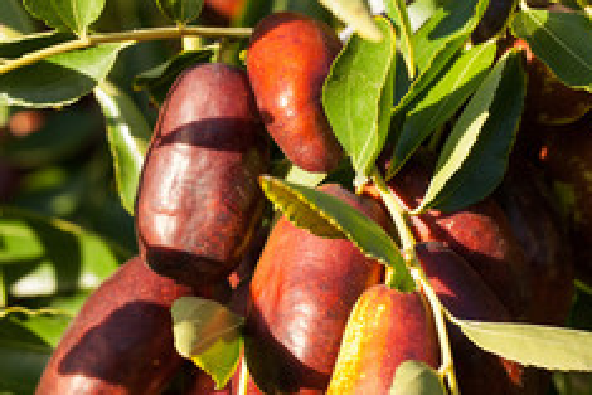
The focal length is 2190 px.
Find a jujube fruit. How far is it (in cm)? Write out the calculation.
Pixel: (202, 177)
Opposite edges: (187, 283), (220, 64)
Size in pixels = √((220 − 187)² + (283 − 64)²) = 221 px
True size ≈ 3.3 cm
Depth = focal length × true size ÷ size in pixels = 2190 × 3.3 ÷ 221 = 32.7 cm
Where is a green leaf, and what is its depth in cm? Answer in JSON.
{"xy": [578, 350], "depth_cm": 29.3}
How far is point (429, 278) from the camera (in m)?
0.314
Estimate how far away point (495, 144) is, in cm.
33.1
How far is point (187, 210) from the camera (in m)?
0.327
